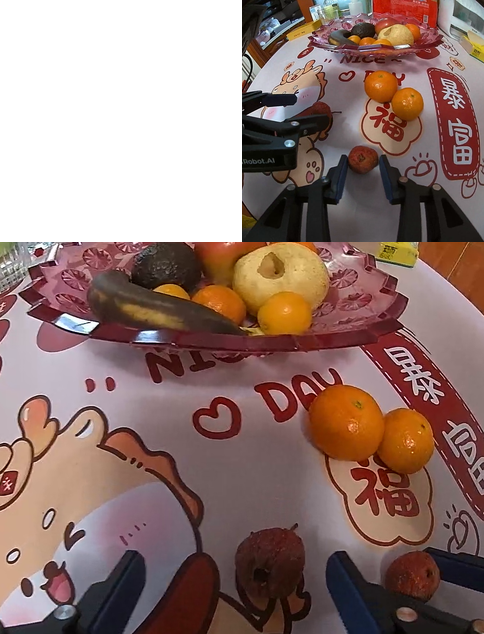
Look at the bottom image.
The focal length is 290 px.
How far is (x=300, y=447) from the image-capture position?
0.551ft

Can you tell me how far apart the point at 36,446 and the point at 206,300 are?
144 millimetres

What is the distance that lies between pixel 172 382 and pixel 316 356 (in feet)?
0.37

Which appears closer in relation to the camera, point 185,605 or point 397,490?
point 185,605

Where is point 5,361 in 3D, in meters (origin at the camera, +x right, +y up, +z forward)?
(-0.201, 0.077, 0.181)

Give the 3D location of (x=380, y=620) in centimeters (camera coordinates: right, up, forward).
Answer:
(4.0, -4.9, 6.1)

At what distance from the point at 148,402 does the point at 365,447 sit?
129 mm

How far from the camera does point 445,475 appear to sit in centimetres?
17.7

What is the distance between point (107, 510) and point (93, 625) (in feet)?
0.27

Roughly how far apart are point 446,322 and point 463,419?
0.713 ft

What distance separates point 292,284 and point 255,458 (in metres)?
0.12

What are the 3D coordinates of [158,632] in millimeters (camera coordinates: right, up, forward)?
(-38, -88, 105)

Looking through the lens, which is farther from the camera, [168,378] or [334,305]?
[334,305]

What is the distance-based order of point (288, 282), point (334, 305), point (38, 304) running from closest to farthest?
point (38, 304)
point (288, 282)
point (334, 305)

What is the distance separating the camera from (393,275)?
1.244ft

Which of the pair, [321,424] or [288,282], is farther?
[288,282]

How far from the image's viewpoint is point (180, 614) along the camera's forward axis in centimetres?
11.2

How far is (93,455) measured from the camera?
0.484 ft

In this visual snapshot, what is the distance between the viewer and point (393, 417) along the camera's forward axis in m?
0.16

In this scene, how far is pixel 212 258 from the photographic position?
203 mm

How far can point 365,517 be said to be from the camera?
150 millimetres

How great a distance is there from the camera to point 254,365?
199mm

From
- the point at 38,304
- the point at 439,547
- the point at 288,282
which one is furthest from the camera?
the point at 288,282
